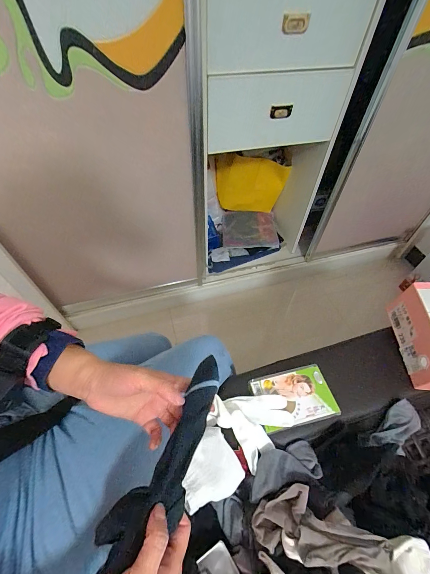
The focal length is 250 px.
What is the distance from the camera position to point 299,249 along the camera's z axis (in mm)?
1353

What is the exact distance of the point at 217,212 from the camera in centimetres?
141.5

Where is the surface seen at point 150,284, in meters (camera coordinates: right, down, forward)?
(-0.285, -0.012, 1.121)

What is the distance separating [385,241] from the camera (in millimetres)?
1354

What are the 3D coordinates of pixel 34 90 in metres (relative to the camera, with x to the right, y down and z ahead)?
(-0.395, -0.427, 0.559)

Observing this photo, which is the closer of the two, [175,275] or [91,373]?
[91,373]

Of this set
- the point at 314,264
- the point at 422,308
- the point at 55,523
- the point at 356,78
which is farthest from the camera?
the point at 314,264

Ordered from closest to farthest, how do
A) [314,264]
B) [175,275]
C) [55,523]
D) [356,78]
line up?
[55,523] → [356,78] → [175,275] → [314,264]

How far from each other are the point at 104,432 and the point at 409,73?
3.801 feet

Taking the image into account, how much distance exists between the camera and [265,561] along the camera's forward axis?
0.293 meters

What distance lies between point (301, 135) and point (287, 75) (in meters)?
0.239

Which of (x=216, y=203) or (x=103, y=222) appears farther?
(x=216, y=203)

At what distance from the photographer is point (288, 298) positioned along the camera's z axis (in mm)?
1322

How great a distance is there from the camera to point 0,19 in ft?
1.569

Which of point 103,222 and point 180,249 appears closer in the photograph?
point 103,222

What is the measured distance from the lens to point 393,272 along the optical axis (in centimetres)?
138.3

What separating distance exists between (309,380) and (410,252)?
1326mm

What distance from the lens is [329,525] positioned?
12.03 inches

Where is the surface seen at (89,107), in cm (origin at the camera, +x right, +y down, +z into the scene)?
(-29.4, -42.0, 60.1)

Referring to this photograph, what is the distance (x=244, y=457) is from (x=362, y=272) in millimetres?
1261

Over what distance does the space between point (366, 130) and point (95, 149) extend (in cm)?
83.6

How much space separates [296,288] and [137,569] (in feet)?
4.075

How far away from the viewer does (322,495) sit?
1.151ft
